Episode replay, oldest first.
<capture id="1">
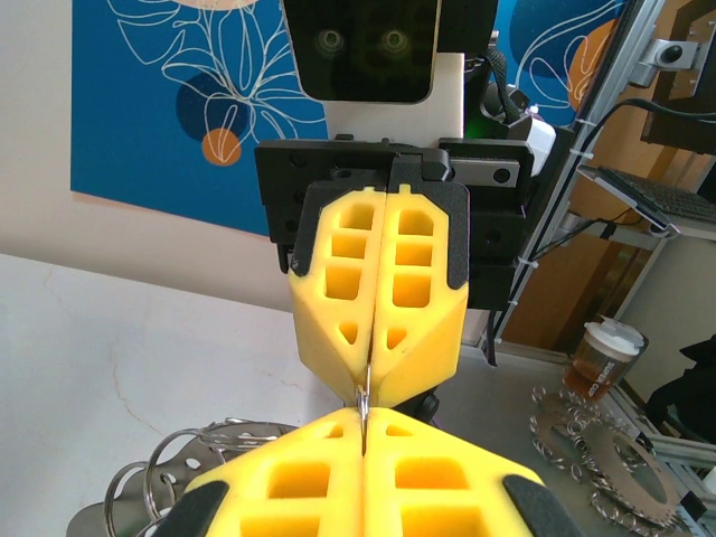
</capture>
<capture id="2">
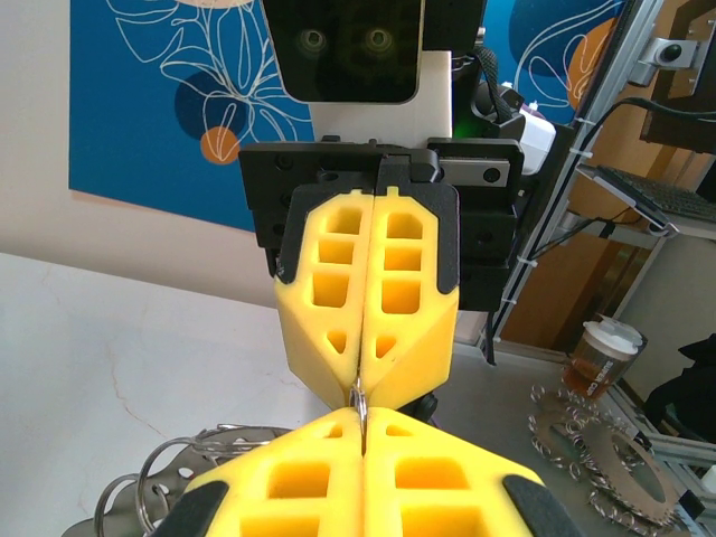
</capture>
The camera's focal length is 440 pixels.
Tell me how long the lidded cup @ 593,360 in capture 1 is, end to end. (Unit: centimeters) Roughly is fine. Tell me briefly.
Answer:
Somewhere around 15 cm.
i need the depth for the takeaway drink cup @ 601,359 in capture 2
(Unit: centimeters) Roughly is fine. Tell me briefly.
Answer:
79 cm, roughly.
